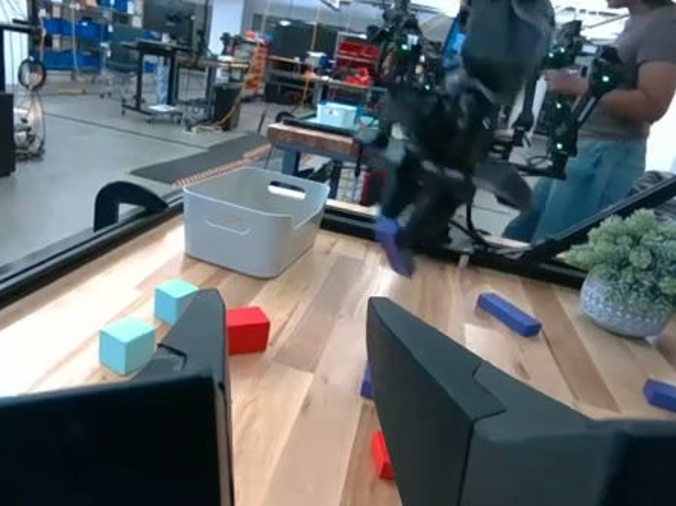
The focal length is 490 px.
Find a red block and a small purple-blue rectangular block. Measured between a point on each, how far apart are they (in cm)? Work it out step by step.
Red block: at (248, 322), depth: about 41.5 cm
Small purple-blue rectangular block: at (521, 322), depth: about 53.9 cm
Offset in the image plane: about 29.0 cm
Depth offset = 53.9 - 41.5 = 12.4 cm
Straight-line distance = sqrt(offset in the image plane^2 + depth offset^2) = sqrt(29.0^2 + 12.4^2) = 31.5 cm
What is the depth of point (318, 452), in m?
0.33
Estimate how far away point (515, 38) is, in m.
0.41
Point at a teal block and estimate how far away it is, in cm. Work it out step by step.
Pixel: (173, 294)
Edges: (157, 318), (183, 281)
Size in pixels = sqrt((183 - 157)^2 + (318 - 281)^2) = 45 px
Real size: about 4.1 cm
Distance from the camera = focal length * real size / size in pixels = 490 * 4.1 / 45 = 44.6 cm
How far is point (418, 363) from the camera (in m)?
0.07
